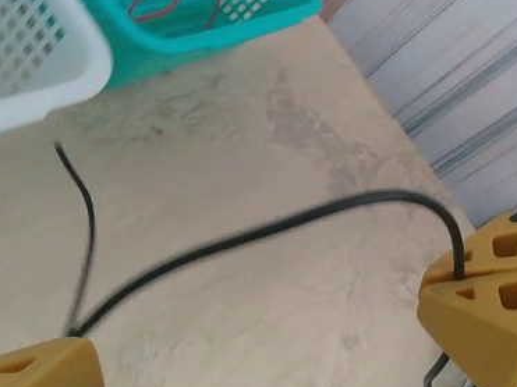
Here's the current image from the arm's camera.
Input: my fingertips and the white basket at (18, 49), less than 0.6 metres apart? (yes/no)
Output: Yes.
